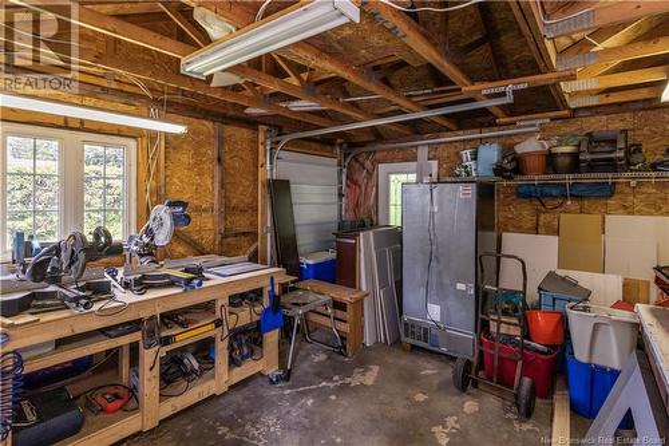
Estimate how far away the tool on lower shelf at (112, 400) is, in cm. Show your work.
Edges: (87, 401), (132, 393)
Physical span: about 32.2 cm
Apparent span = sqrt((132 - 87)^2 + (401 - 393)^2) = 46 px
Focal length: about 340 px
Distance = focal length * physical span / apparent span = 340 * 32.2 / 46 = 238.0 cm
